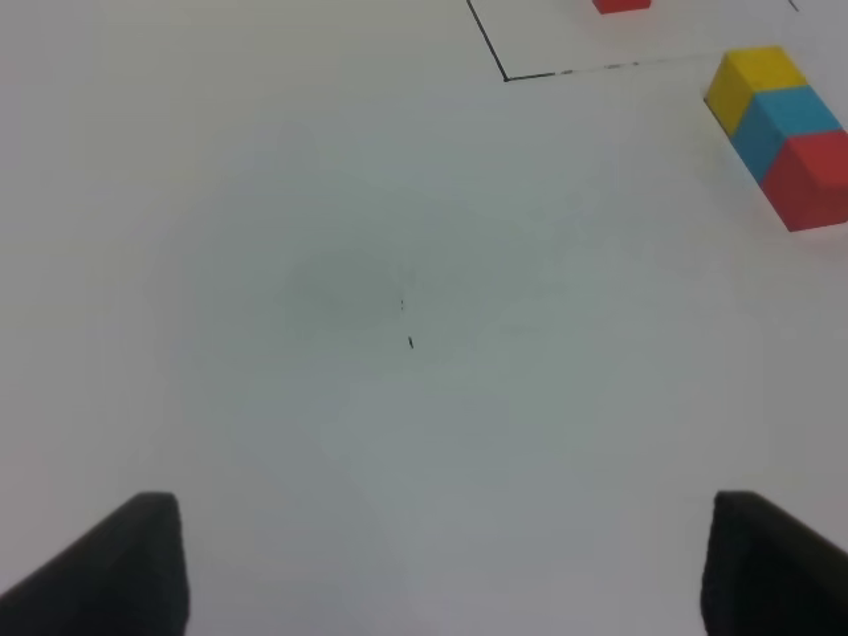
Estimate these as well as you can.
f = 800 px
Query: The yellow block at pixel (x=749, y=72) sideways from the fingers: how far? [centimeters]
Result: 19.1 cm to the right.
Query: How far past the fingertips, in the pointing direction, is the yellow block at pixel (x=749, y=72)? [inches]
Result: 16.0 in.
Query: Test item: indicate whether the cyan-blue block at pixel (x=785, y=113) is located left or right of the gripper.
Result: Right.
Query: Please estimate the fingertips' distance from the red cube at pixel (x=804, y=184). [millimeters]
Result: 400 mm.
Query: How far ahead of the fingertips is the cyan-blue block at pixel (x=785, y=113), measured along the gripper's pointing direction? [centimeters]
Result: 37.5 cm.
